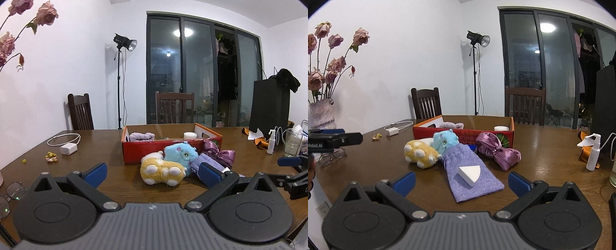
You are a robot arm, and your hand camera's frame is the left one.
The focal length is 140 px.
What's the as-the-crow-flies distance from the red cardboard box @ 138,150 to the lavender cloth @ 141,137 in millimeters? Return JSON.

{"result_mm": 164}

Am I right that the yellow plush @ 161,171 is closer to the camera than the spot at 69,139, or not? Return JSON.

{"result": true}

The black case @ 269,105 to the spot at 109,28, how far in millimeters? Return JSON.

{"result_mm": 2260}

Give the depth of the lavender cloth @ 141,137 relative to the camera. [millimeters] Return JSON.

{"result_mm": 567}

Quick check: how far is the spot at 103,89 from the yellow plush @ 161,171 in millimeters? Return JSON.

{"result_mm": 1803}

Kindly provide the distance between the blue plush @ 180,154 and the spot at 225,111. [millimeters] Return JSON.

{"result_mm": 2623}

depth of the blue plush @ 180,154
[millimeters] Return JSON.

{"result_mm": 352}

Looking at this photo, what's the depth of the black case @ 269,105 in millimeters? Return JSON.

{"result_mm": 561}

